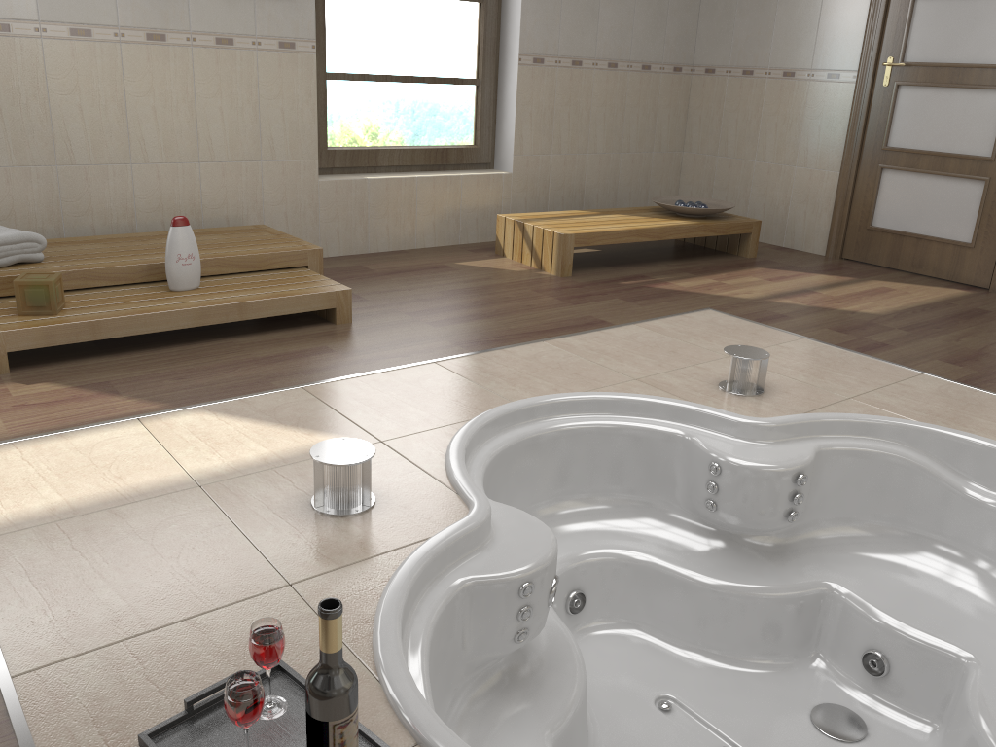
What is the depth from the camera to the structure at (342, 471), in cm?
200.9
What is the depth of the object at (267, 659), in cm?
133.4
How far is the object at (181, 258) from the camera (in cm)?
320.1
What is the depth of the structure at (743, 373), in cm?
289.4
